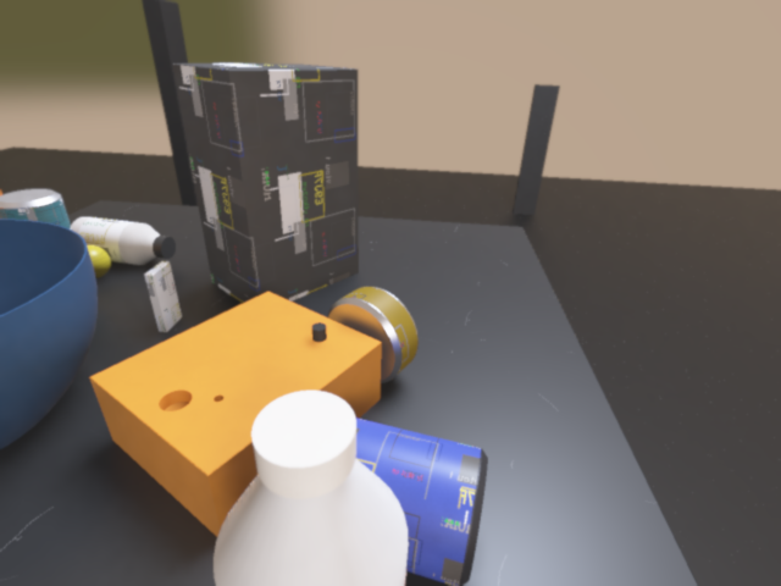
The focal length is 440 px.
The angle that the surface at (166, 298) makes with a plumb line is 0 degrees.
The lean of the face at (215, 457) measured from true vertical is 90 degrees.
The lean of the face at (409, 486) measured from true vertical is 61 degrees.
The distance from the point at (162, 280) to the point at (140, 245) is 16.1 centimeters.
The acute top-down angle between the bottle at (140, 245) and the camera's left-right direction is 12 degrees.
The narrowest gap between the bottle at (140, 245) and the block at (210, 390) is 24.0 centimeters.
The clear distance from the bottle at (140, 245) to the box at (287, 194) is 7.6 centimeters.
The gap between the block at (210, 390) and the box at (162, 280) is 10.3 centimeters.
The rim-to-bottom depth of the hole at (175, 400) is 1.1 centimeters.
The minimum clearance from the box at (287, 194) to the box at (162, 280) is 6.5 centimeters.
